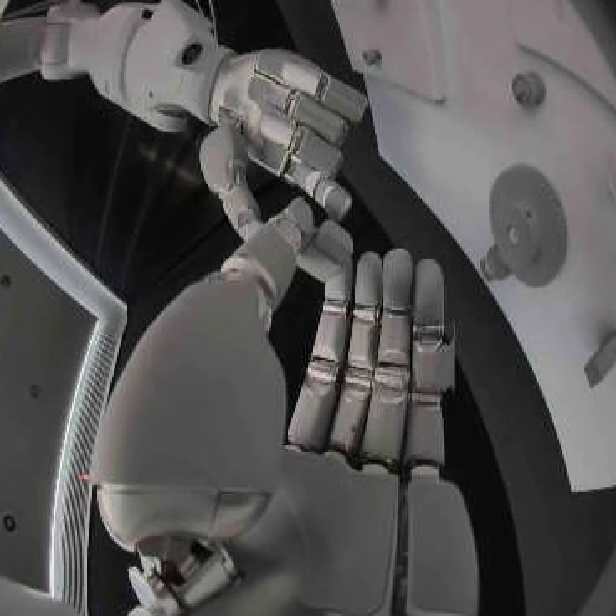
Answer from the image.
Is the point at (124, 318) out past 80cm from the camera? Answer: yes
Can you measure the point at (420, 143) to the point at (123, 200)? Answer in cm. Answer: 167.6cm
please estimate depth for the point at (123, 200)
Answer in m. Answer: 1.128m
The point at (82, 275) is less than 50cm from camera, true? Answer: no
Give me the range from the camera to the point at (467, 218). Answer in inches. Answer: 7.3in
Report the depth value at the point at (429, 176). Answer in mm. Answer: 224mm
